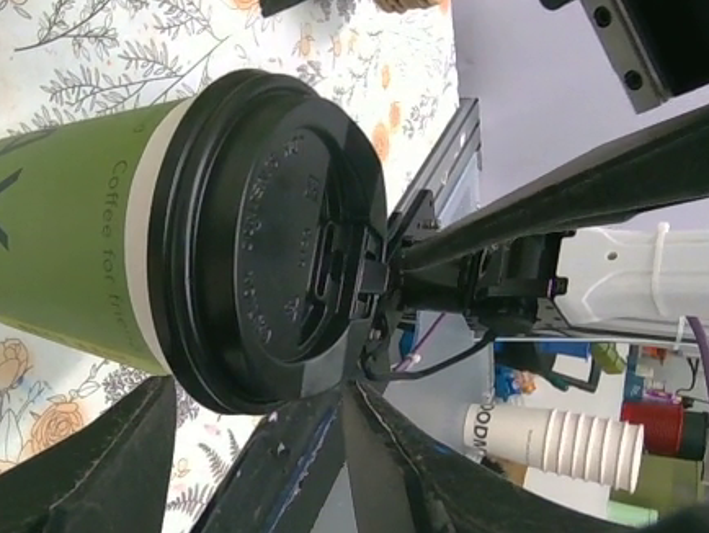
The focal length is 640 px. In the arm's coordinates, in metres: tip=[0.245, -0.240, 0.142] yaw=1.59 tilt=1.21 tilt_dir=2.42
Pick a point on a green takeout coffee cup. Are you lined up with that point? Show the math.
Green takeout coffee cup: at (191, 237)
Spot straight below the gripper: (237, 391)
Gap right in the picture ≈ -0.014 m
Gap up in the picture ≈ 0.036 m
Picture right, in the arm's axes = (cos(yaw), sin(yaw)) = (cos(1.59), sin(1.59)) = (-0.019, 1.000)
Picture up, in the arm's axes = (-sin(yaw), cos(yaw)) = (-1.000, -0.019)
Move = gap right × picture right + gap up × picture up = -0.014 × (-0.019, 1.000) + 0.036 × (-1.000, -0.019) = (-0.036, -0.015) m
Goal = tip + move = (0.245, -0.240) + (-0.036, -0.015) = (0.209, -0.255) m
Distance to move = √((-0.036)² + (-0.015)²) = 0.039 m
Lined up (within 0.02 m)? 0.039 ≥ 0.02, so no
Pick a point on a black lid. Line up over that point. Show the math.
Black lid: at (268, 213)
Spot straight below the gripper: (237, 391)
Gap right in the picture ≈ 0.003 m
Gap up in the picture ≈ 0.041 m
Picture right, in the arm's axes = (cos(yaw), sin(yaw)) = (cos(1.59), sin(1.59)) = (-0.019, 1.000)
Picture up, in the arm's axes = (-sin(yaw), cos(yaw)) = (-1.000, -0.019)
Move = gap right × picture right + gap up × picture up = 0.003 × (-0.019, 1.000) + 0.041 × (-1.000, -0.019) = (-0.041, 0.002) m
Goal = tip + move = (0.245, -0.240) + (-0.041, 0.002) = (0.204, -0.238) m
Distance to move = √((-0.041)² + 0.002²) = 0.041 m
Lined up already (within 0.02 m)? 0.041 ≥ 0.02, so no
